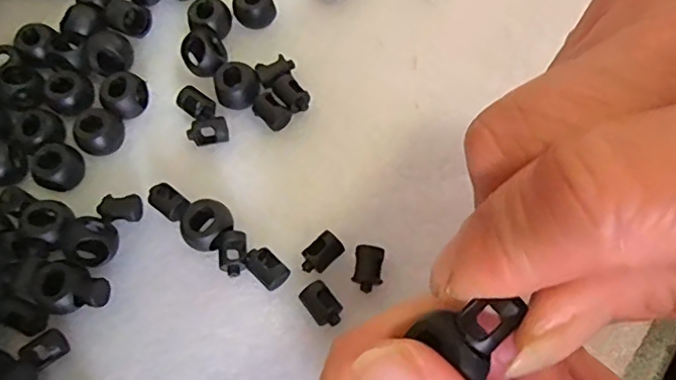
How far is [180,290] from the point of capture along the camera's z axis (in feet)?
0.642

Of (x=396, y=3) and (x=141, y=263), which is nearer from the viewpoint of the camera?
(x=141, y=263)

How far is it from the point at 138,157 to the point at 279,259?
6.9cm

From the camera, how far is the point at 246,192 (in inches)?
8.12

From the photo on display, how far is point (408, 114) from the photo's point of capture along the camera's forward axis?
0.212 meters

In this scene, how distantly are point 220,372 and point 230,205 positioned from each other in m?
0.056

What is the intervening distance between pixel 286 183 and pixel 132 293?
0.064 m

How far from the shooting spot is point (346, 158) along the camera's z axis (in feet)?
0.688

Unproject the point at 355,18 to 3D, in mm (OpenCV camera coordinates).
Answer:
(7, -69, 232)

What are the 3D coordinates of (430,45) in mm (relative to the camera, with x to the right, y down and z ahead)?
(36, -55, 222)

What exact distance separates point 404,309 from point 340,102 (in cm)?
10.8

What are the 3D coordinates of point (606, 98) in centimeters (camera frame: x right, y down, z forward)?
(4.4, -1.5, 9.4)

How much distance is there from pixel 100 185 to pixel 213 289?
0.193ft

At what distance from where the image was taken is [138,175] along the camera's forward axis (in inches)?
8.30

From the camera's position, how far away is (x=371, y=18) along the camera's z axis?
0.231 meters

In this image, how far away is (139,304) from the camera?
0.638 ft

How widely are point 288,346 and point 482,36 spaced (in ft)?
0.443

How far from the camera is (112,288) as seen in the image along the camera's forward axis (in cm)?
19.5

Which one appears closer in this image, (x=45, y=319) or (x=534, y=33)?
(x=45, y=319)

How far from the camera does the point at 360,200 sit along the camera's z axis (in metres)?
0.202
